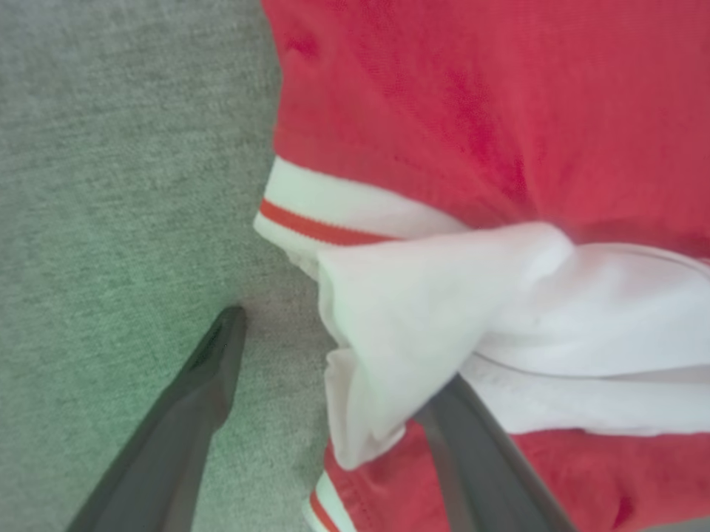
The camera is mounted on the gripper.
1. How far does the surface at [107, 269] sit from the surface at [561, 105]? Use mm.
109
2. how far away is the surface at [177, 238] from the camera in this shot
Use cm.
7.9
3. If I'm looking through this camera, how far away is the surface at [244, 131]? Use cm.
7.4
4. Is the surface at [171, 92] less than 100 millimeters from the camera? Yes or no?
Yes.
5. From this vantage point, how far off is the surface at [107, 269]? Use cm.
7.7
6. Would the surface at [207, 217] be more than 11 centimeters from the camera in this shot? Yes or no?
No.
